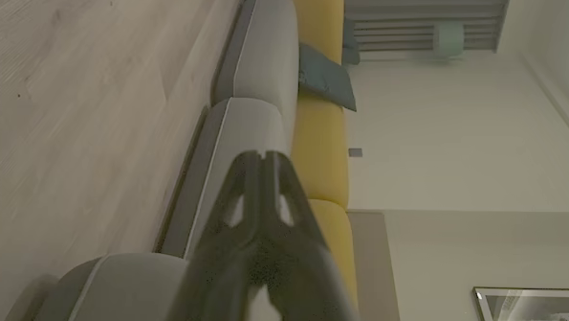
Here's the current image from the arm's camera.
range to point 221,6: 2450 millimeters
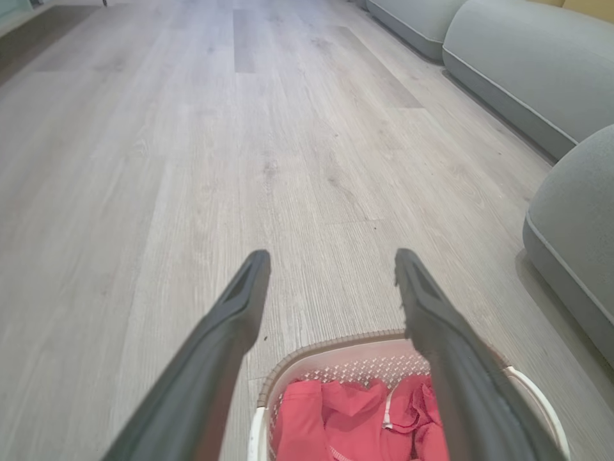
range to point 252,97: 1199 millimeters
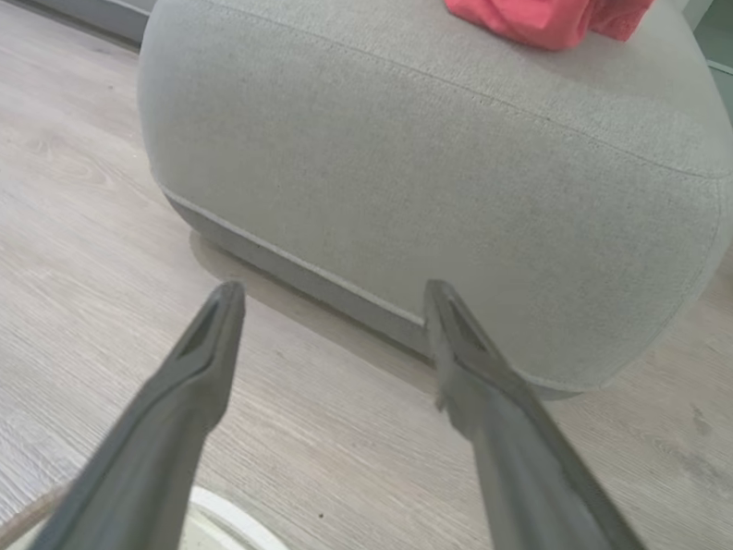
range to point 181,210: 555 millimeters
